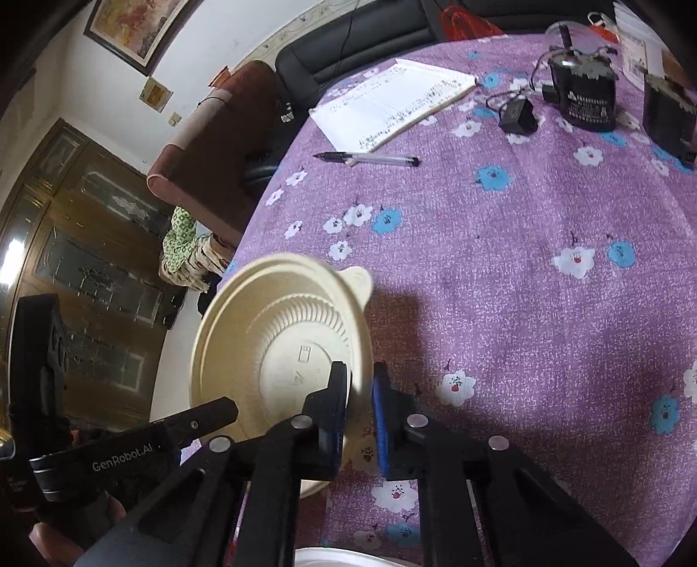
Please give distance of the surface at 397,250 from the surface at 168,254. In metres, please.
2.133 metres.
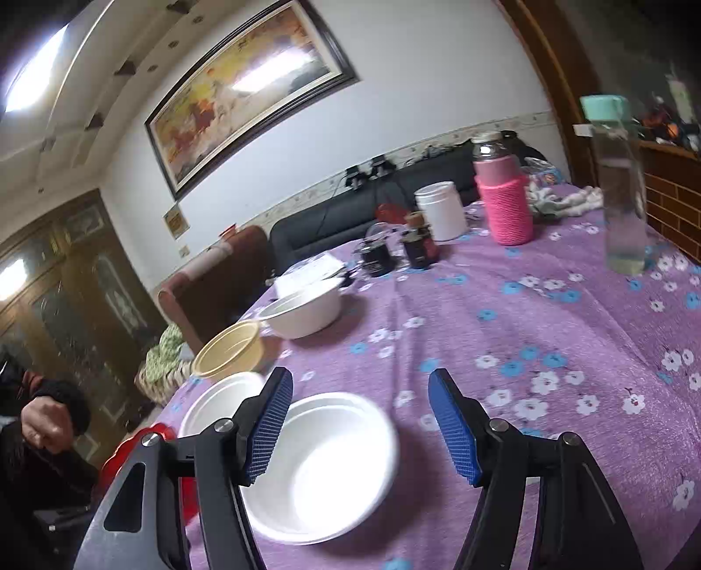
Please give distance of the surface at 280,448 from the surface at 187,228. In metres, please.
2.657 metres.
